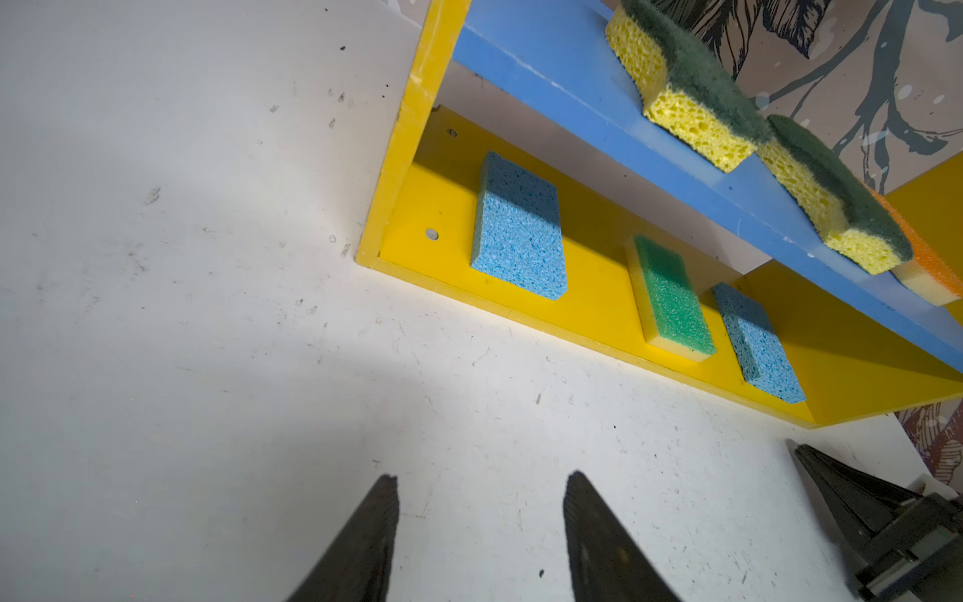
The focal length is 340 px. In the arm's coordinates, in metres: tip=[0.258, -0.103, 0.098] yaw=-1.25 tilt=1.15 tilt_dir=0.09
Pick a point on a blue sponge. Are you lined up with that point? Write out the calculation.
Blue sponge: at (516, 247)
Where the gripper would land if it went straight down: (387, 517)
Offset right in the image ≈ 0.066 m
Offset up in the image ≈ 0.163 m
Image right, in the arm's axes = (cos(yaw), sin(yaw)) = (cos(-1.25), sin(-1.25)) = (0.315, -0.949)
Image up, in the arm's axes = (-sin(yaw), cos(yaw)) = (0.949, 0.315)
Move = offset right * image right + offset up * image up = 0.066 * (0.315, -0.949) + 0.163 * (0.949, 0.315) = (0.175, -0.011) m
Goal = tip + move = (0.258, -0.103) + (0.175, -0.011) = (0.433, -0.114) m
Distance to move = sqrt(0.175^2 + (-0.011)^2) = 0.175 m
Lined up (within 0.02 m)? 0.175 >= 0.02, so no
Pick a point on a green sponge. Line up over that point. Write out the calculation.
Green sponge: at (670, 310)
Where the gripper would land if it went straight down: (387, 517)
Offset right in the image ≈ 0.224 m
Offset up in the image ≈ 0.152 m
Image right, in the arm's axes = (cos(yaw), sin(yaw)) = (cos(-1.25), sin(-1.25)) = (0.315, -0.949)
Image up, in the arm's axes = (-sin(yaw), cos(yaw)) = (0.949, 0.315)
Move = offset right * image right + offset up * image up = 0.224 * (0.315, -0.949) + 0.152 * (0.949, 0.315) = (0.215, -0.165) m
Goal = tip + move = (0.258, -0.103) + (0.215, -0.165) = (0.473, -0.268) m
Distance to move = sqrt(0.215^2 + (-0.165)^2) = 0.271 m
Lined up before the move (within 0.02 m)? 0.271 >= 0.02, so no
